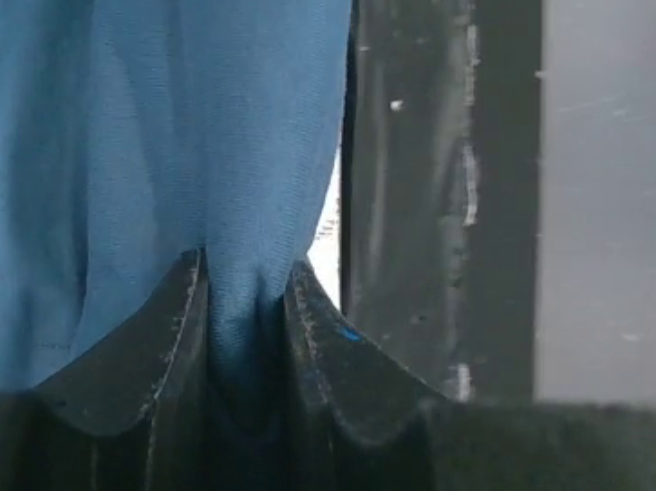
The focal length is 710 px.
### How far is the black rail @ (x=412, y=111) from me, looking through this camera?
Looks like 29.9 cm.

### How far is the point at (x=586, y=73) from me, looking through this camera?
Looks like 37.9 cm.

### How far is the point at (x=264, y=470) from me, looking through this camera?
Looks like 11.2 cm.

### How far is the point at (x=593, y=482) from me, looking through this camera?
Looks like 3.4 cm.

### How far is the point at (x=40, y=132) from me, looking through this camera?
Looks like 18.3 cm.

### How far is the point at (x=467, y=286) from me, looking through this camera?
Looks like 32.7 cm.

